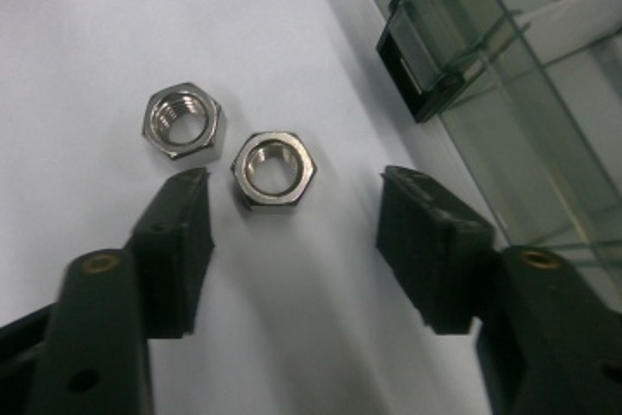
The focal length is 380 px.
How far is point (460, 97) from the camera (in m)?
0.10
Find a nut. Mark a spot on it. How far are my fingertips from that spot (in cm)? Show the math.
Where the fingertips would meet: pixel (298, 236), depth ≈ 11.2 cm
Nut: pixel (275, 144), depth ≈ 10.2 cm
Ahead = object depth - fingertip depth = 10.2 - 11.2 = -1.0 cm
Right of the fingertips ≈ -0.7 cm
Down from the fingertips ≈ -2.6 cm
Straight-line distance = √(ahead² + right² + down²) = √((-1.0)² + (-0.7)² + (-2.6)²) = 2.9 cm
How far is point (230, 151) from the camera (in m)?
0.11
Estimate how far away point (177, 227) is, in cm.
7.2
